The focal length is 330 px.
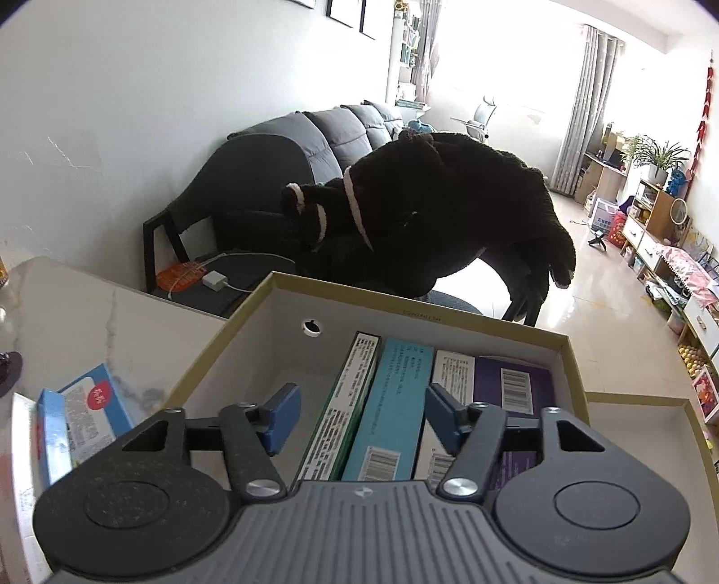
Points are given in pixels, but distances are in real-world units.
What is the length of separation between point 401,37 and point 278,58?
2340 millimetres

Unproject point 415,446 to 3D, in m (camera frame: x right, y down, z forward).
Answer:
(0.031, 0.079, 0.184)

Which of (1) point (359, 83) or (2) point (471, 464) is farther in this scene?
(1) point (359, 83)

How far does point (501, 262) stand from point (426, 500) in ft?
2.614

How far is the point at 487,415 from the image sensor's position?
86 millimetres

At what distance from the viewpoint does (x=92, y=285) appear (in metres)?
0.391

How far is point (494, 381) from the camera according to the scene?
0.714 ft

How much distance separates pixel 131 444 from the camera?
60 mm

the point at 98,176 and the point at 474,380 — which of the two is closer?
the point at 474,380

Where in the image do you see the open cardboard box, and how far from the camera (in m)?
(566, 358), 0.212 m

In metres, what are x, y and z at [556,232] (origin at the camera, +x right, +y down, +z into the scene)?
(0.435, -0.178, 0.655)

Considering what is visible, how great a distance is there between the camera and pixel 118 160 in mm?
630

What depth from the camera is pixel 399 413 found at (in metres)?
0.202

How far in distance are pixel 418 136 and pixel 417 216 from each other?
0.210 m

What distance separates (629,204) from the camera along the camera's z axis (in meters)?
2.345

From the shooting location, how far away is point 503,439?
75 mm

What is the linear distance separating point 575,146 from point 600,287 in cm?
241.6

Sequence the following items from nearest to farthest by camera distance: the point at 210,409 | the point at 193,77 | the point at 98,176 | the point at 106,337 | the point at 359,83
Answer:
the point at 210,409 < the point at 106,337 < the point at 98,176 < the point at 193,77 < the point at 359,83
